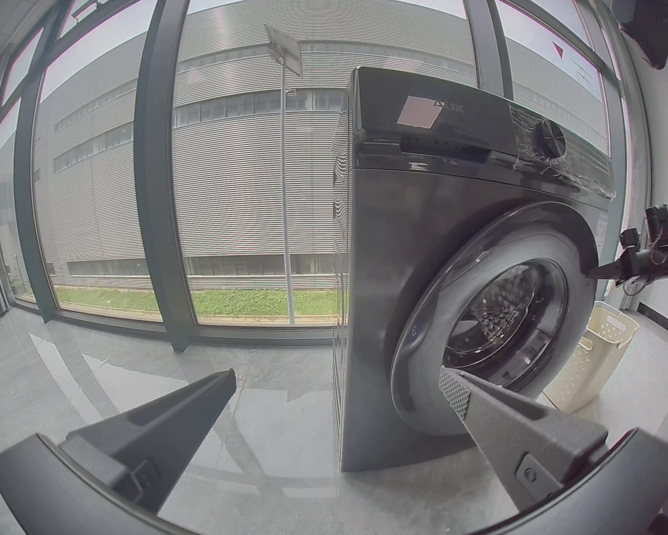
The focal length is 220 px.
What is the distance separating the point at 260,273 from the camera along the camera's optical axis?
36.81 inches

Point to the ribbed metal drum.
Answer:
[509,318]

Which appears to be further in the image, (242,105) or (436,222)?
(242,105)

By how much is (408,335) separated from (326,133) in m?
0.793

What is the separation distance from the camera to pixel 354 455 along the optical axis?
410mm

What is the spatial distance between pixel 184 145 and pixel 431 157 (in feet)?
3.223

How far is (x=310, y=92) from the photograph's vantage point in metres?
0.697

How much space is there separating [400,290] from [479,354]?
14.43 inches

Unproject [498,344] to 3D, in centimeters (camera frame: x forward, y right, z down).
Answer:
(44.0, 40.1, 19.0)

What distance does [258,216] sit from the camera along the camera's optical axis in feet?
2.798

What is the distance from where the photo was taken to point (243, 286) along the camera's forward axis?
0.950 meters

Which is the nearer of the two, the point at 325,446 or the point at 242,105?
the point at 325,446

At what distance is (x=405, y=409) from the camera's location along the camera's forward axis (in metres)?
0.303

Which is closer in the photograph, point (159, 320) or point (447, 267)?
point (447, 267)

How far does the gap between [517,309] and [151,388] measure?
48.94 inches

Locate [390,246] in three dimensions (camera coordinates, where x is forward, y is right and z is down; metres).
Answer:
(0.249, 0.066, -0.024)

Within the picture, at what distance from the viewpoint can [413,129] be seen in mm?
196

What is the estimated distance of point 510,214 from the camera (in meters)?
0.239
